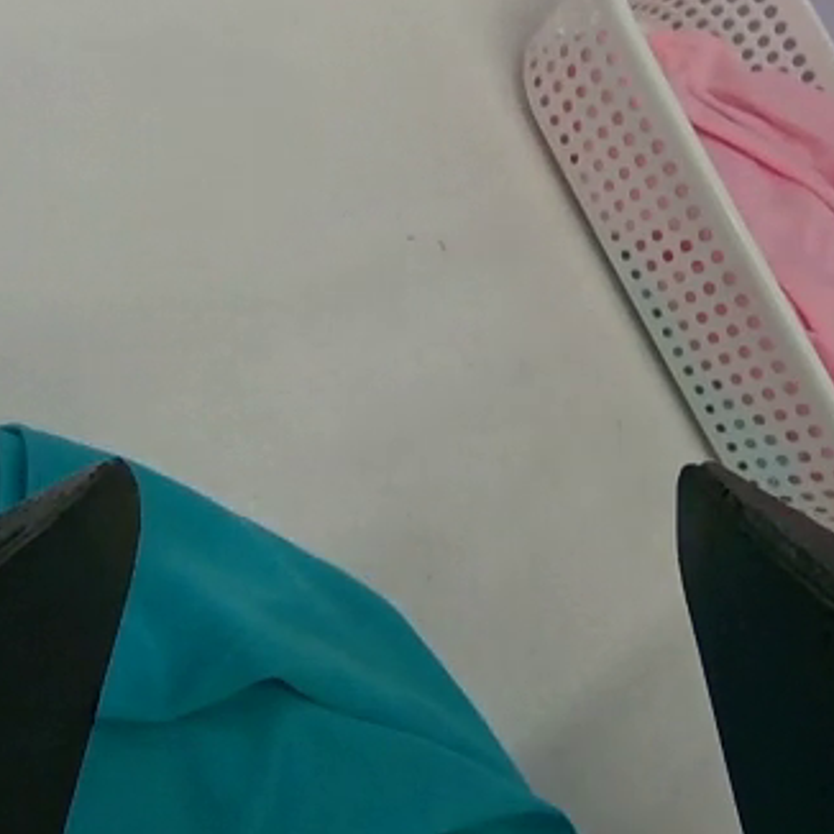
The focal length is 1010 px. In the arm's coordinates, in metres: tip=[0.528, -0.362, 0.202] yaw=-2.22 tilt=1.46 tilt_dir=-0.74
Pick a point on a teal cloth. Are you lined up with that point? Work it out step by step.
Teal cloth: at (298, 799)
Going straight down, the gripper lands at: (4, 687)
Error right in the picture ≈ 0.075 m
Error up in the picture ≈ -0.023 m
Picture right, in the arm's axes = (cos(yaw), sin(yaw)) = (cos(-2.22), sin(-2.22)) = (-0.605, -0.797)
Picture up, in the arm's axes = (-sin(yaw), cos(yaw)) = (0.797, -0.605)
Move = error right * picture right + error up * picture up = 0.075 * (-0.605, -0.797) + (-0.023) * (0.797, -0.605) = (-0.064, -0.046) m
Goal = tip + move = (0.528, -0.362) + (-0.064, -0.046) = (0.464, -0.408) m
Length of the move = sqrt((-0.064)^2 + (-0.046)^2) = 0.079 m
Lined up (within 0.02 m)? 0.079 >= 0.02, so no
